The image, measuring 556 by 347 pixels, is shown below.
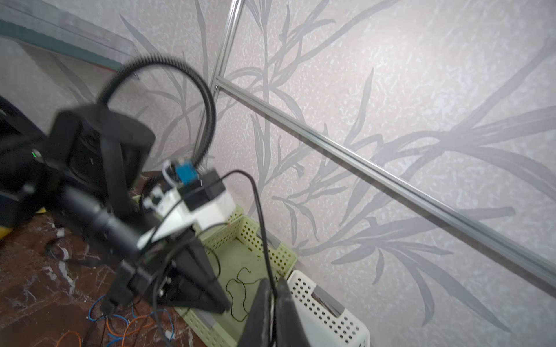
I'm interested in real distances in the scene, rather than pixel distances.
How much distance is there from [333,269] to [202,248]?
50.2cm

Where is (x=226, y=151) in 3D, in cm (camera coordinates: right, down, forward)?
(-19.7, -9.6, 84.3)

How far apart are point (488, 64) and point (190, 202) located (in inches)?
23.15

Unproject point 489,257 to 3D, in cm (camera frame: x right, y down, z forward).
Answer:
(45.1, 16.0, 40.2)

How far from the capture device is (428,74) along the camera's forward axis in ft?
1.439

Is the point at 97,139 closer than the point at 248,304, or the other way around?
the point at 248,304

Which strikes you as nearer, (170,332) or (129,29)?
(170,332)

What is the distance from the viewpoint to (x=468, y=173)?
1.355 ft

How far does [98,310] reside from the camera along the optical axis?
0.356 meters

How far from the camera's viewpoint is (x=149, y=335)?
0.357 metres

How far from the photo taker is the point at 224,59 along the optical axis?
787 millimetres

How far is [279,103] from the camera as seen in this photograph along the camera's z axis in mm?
673

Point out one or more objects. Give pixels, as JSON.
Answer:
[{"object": "dark cable", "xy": [259, 207]}]

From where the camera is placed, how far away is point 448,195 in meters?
0.434

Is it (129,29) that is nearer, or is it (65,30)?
(65,30)

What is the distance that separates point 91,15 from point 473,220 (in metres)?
1.005

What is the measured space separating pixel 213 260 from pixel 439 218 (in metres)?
0.569

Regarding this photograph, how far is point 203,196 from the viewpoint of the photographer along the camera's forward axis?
16.7 centimetres
